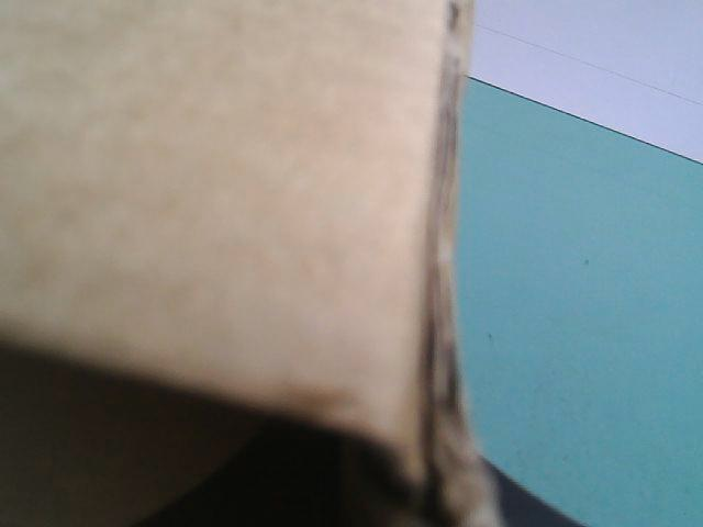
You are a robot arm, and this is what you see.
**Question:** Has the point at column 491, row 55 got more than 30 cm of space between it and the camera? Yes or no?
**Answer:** Yes.

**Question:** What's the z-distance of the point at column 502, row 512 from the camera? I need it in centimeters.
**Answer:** About 6.2 cm.

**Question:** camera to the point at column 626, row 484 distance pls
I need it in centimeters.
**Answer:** About 24.6 cm.

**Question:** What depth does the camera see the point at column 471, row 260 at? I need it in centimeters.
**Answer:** About 30.6 cm.

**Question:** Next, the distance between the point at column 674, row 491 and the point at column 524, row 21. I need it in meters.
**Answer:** About 0.382 m.

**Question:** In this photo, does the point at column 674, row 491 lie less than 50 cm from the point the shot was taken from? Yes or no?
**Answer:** Yes.

